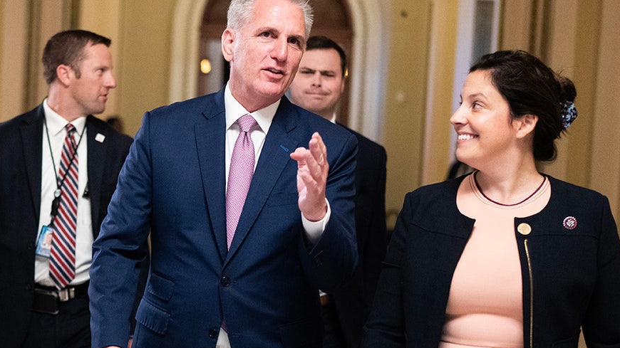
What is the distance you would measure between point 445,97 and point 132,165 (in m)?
10.8

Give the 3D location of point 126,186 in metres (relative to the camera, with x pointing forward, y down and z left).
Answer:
(2.58, 0.03, 0.50)

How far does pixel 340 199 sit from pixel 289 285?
267 millimetres

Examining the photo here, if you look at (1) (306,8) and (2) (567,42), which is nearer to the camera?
(1) (306,8)

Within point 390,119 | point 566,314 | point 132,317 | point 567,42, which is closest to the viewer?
point 566,314

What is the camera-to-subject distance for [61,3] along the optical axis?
24.1ft

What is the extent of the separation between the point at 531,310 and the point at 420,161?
449 inches

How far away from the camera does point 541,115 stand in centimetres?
248

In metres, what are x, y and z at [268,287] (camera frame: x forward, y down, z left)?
(2.51, 0.30, 0.11)

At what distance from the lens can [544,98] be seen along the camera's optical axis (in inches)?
97.2

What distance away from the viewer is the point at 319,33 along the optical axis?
1389cm

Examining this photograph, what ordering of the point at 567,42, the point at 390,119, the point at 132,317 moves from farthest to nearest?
the point at 390,119 > the point at 567,42 > the point at 132,317

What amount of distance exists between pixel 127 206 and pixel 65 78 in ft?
5.10

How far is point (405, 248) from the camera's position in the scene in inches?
98.8

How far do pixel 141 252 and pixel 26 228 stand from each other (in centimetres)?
125

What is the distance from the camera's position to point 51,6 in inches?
287

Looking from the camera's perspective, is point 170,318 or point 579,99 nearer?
point 170,318

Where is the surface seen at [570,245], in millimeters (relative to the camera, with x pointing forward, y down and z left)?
(2382, 178, -650)

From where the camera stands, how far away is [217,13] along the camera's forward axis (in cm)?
1438

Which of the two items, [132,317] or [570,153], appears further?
[570,153]

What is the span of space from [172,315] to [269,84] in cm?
67

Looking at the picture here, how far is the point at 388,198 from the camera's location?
1403cm

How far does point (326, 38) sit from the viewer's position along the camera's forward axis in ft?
14.0
